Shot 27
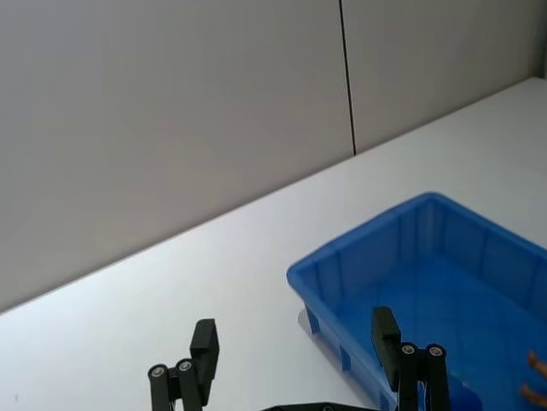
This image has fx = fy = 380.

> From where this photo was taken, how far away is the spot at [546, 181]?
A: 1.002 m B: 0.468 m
B
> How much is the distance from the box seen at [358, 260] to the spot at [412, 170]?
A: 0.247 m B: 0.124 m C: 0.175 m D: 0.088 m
A
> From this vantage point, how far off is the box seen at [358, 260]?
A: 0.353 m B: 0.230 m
A
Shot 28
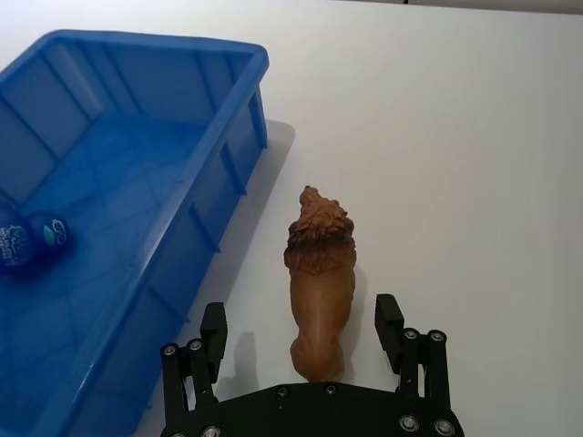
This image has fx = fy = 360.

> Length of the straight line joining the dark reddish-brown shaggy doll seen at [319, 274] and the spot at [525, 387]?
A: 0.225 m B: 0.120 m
B
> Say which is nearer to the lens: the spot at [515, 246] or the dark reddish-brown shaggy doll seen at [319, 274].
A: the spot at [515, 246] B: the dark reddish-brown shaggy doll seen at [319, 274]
B
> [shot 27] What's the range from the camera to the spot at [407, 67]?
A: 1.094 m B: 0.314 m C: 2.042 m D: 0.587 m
D
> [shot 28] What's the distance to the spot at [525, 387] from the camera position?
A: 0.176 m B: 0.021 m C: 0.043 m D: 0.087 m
A
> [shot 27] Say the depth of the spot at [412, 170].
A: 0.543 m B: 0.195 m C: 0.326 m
A
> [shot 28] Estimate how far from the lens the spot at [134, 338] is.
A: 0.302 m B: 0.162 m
B
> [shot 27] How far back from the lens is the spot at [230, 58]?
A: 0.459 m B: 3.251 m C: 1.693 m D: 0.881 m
A
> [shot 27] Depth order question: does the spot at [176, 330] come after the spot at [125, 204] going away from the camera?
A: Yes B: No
B
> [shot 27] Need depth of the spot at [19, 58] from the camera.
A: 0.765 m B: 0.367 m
B
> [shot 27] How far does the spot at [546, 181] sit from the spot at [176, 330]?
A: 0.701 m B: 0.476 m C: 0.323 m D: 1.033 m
B
